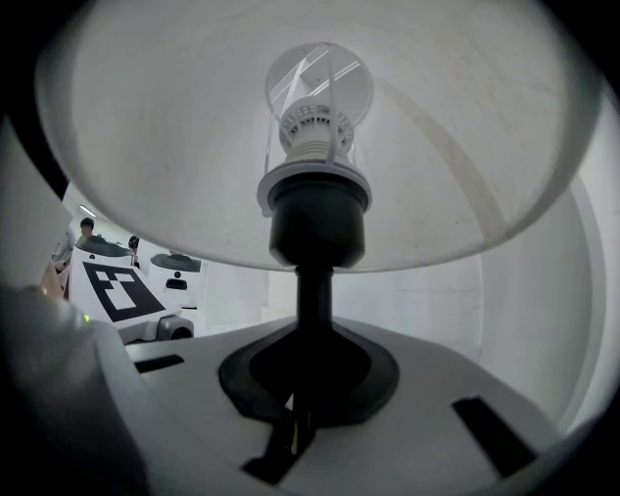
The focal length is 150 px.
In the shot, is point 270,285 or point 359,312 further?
point 270,285

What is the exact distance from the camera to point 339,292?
379mm

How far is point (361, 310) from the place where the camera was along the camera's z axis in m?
0.325

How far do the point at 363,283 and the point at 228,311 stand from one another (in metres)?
0.488

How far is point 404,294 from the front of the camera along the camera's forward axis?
269 mm

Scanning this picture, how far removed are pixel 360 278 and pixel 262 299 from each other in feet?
1.432

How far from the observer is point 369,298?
32.0 centimetres

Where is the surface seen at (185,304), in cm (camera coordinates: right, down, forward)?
(-100.9, 46.2, 96.1)

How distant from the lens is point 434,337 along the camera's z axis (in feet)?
0.673

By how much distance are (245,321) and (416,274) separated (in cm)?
59.9

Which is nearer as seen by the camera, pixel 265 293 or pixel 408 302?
pixel 408 302

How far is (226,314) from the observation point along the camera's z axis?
1.608 ft

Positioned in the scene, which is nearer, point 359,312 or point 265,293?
point 359,312

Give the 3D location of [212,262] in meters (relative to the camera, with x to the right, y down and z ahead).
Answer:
(-0.350, 0.052, 0.474)

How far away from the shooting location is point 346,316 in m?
0.348

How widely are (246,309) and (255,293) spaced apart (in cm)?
7.2

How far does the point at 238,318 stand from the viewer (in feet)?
1.703
